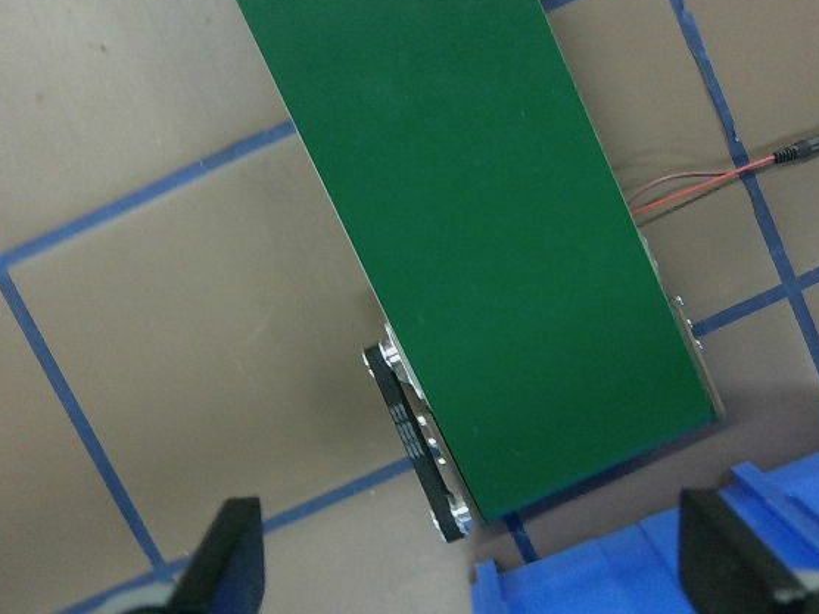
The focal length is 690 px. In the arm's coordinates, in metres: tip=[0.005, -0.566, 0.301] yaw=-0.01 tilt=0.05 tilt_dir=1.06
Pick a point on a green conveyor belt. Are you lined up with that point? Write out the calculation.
Green conveyor belt: at (398, 21)
Going straight down, the gripper lands at: (427, 337)
Error right in the picture ≈ -0.014 m
Error up in the picture ≈ 0.173 m
Picture right, in the arm's axes = (cos(yaw), sin(yaw)) = (cos(-0.01), sin(-0.01)) = (1.000, -0.010)
Picture up, in the arm's axes = (-sin(yaw), cos(yaw)) = (0.010, 1.000)
Move = error right * picture right + error up * picture up = -0.014 * (1.000, -0.010) + 0.173 * (0.010, 1.000) = (-0.012, 0.173) m
New position = tip + move = (0.005, -0.566) + (-0.012, 0.173) = (-0.007, -0.393) m
Distance to move = sqrt((-0.012)^2 + 0.173^2) = 0.173 m
Lined up (within 0.02 m)? 0.173 >= 0.02, so no
